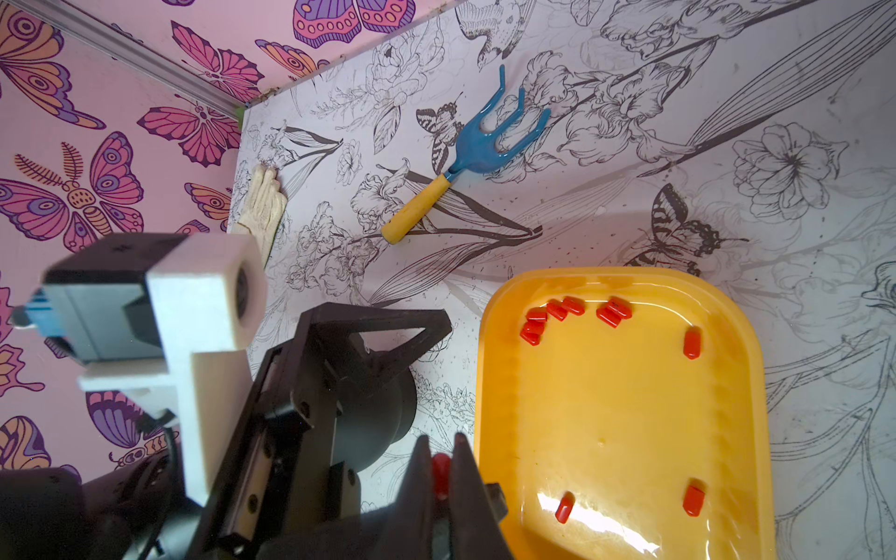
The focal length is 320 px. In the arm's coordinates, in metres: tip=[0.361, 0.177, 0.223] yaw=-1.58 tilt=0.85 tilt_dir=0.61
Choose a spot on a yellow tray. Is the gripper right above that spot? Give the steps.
Yellow tray: pixel (620, 412)
Spot straight below the gripper: (577, 383)
Offset right in the image ~ 0.030 m
Offset up in the image ~ -0.019 m
Image right, in the arm's axes = (cos(yaw), sin(yaw)) = (cos(-1.58), sin(-1.58)) = (-0.009, -1.000)
Image up, in the arm's axes = (-sin(yaw), cos(yaw)) = (1.000, -0.009)
Move = offset right * image right + offset up * image up = 0.030 * (-0.009, -1.000) + (-0.019) * (1.000, -0.009) = (-0.019, -0.030) m
Goal = tip + move = (0.361, 0.177) + (-0.019, -0.030) = (0.342, 0.147) m
Distance to move = sqrt((-0.019)**2 + (-0.030)**2) = 0.036 m
Lined up (within 0.02 m)? 0.036 >= 0.02, so no
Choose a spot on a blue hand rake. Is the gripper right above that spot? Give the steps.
Blue hand rake: pixel (479, 145)
Spot straight below the gripper: (577, 383)
Offset right in the image ~ -0.080 m
Offset up in the image ~ 0.228 m
Image right, in the arm's axes = (cos(yaw), sin(yaw)) = (cos(-1.58), sin(-1.58)) = (-0.009, -1.000)
Image up, in the arm's axes = (-sin(yaw), cos(yaw)) = (1.000, -0.009)
Move = offset right * image right + offset up * image up = -0.080 * (-0.009, -1.000) + 0.228 * (1.000, -0.009) = (0.229, 0.078) m
Goal = tip + move = (0.361, 0.177) + (0.229, 0.078) = (0.590, 0.255) m
Distance to move = sqrt(0.229**2 + 0.078**2) = 0.242 m
Lined up (within 0.02 m)? 0.242 >= 0.02, so no
